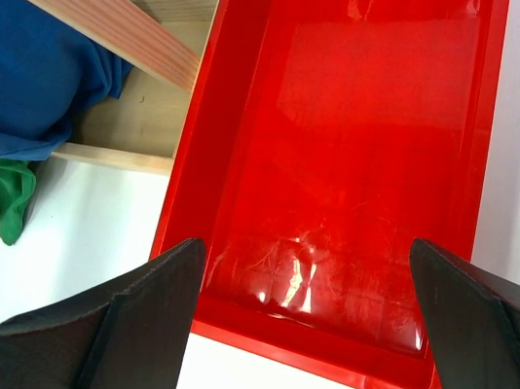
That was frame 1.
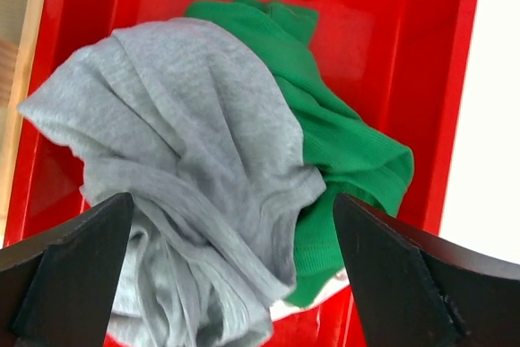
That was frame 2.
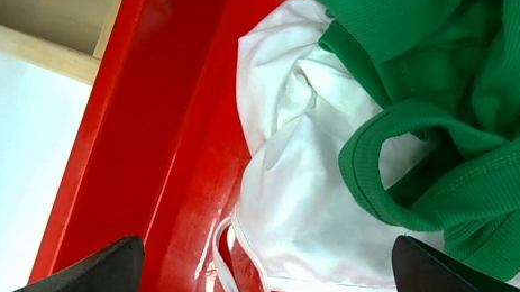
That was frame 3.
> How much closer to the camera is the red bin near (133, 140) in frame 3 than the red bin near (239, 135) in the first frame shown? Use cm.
20.8 cm
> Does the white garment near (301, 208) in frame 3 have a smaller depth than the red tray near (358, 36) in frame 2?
yes
